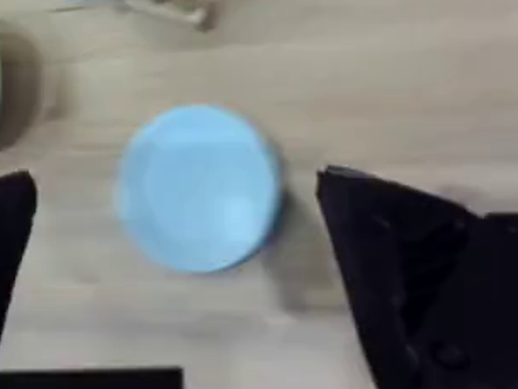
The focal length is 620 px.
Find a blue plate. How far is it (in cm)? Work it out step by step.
Position in the image: (201, 172)
Endpoints: (199, 106), (199, 270)
Size in pixels = 270 - 106 = 164 px
Actual size ≈ 11.2 cm
Distance from the camera = focal length * actual size / size in pixels = 620 * 11.2 / 164 = 42.3 cm
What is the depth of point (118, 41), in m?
0.471
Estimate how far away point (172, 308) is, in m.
0.424
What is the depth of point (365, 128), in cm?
39.3
